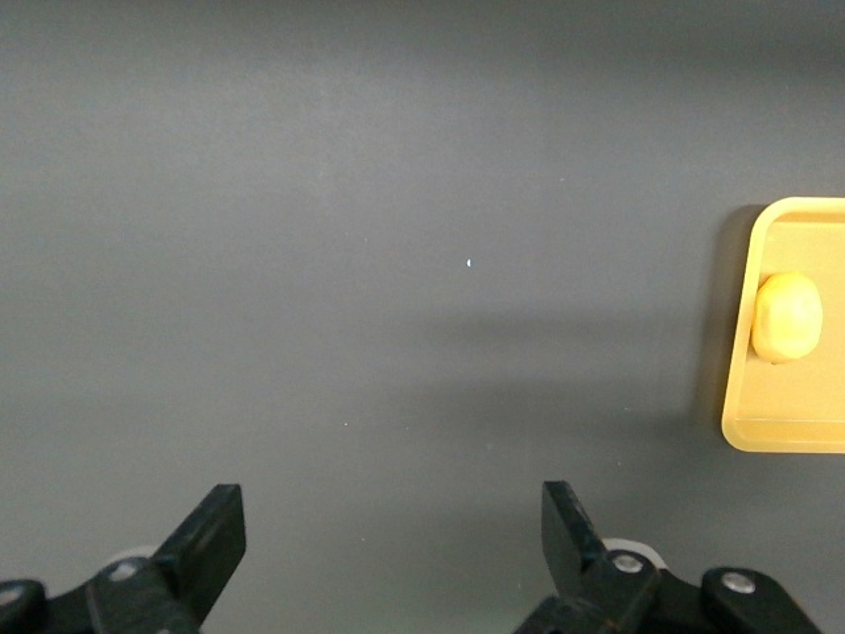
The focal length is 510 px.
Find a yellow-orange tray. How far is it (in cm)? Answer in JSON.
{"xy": [787, 406], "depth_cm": 55.3}
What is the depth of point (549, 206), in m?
0.507
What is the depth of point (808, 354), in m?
0.540
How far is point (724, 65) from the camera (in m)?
0.477
